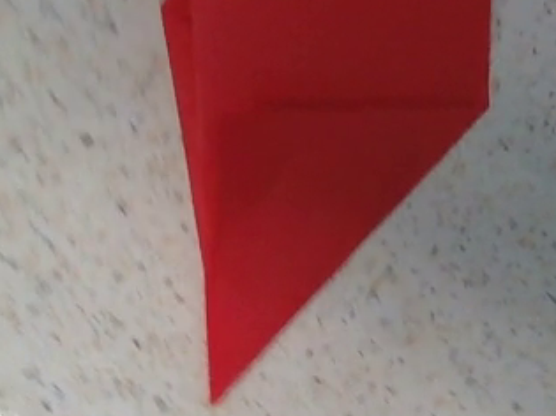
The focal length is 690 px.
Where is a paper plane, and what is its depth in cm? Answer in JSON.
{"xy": [316, 101], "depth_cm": 21.4}
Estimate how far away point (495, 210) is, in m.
0.224
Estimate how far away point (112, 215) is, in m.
0.223
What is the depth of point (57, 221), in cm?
22.3
